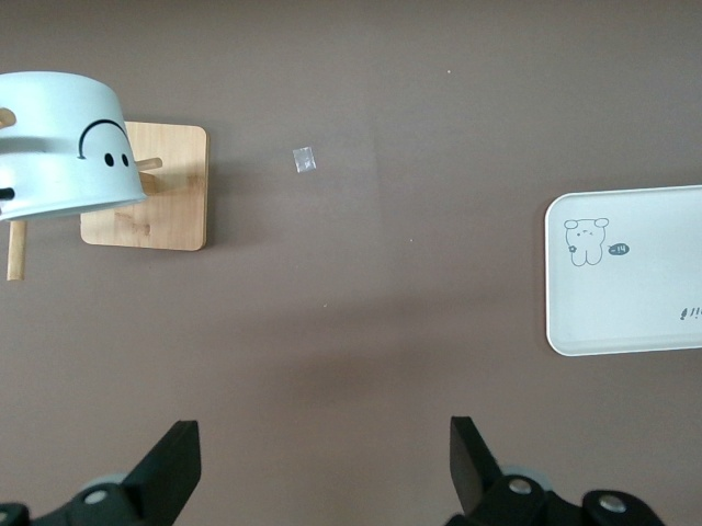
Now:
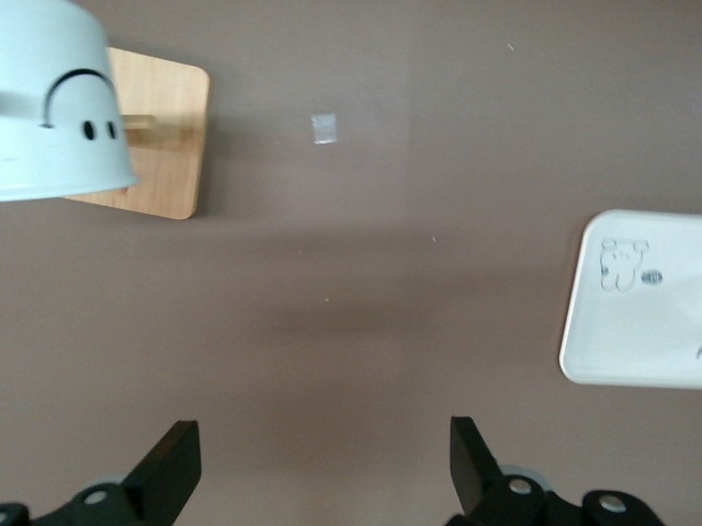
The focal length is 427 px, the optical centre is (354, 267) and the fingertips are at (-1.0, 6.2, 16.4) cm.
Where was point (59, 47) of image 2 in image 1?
[87, 106]
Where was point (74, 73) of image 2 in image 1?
[98, 122]
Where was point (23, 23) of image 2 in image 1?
[65, 94]
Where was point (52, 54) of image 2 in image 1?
[83, 111]
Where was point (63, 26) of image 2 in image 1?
[89, 93]
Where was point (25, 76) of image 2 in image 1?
[66, 126]
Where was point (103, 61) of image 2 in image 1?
[119, 117]
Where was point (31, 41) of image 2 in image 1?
[70, 104]
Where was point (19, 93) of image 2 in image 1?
[62, 137]
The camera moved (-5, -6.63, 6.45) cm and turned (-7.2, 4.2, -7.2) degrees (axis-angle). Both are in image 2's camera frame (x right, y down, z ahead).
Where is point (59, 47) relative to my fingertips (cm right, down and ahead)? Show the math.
Match in image 1: (87, 106)
Lens distortion: small
Corrected for the turn = (87, 106) rotated by (7.2, -4.2, 7.2) degrees = (51, -8)
Disparity in y = -8 - 47 = -55 px
Pixels from centre = -8 - 267 = -275 px
Depth = (focal length * move down - pixels from centre * move ahead) / disparity = (427 * (-6.63) - (-275) * 6.45) / (-55) = (-2831.01 - (-1773.75)) / (-55) = -1057.26 / (-55) = 19.2 cm
Right of the camera: about -13.4 cm
Down from the camera: about -10.0 cm
Offset = (right, down, depth) - fingertips = (-13.4, -10.0, 19.2) - (-1.0, 6.2, 16.4) = (-12.4, -16.2, 2.8) cm
Between the fingers? no
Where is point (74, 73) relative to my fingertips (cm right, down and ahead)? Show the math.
Match in image 1: (98, 122)
Lens distortion: small
Corrected for the turn = (98, 122) rotated by (7.2, -4.2, 7.2) degrees = (63, 13)
Disparity in y = 13 - 73 = -60 px
Pixels from centre = 13 - 267 = -254 px
Depth = (focal length * move down - pixels from centre * move ahead) / disparity = (427 * (-6.63) - (-254) * 6.45) / (-60) = (-2831.01 - (-1638.3)) / (-60) = -1192.71 / (-60) = 19.9 cm
Right of the camera: about -13.3 cm
Down from the camera: about -9.1 cm
Offset = (right, down, depth) - fingertips = (-13.3, -9.1, 19.9) - (-1.0, 6.2, 16.4) = (-12.3, -15.3, 3.5) cm
Between the fingers? no
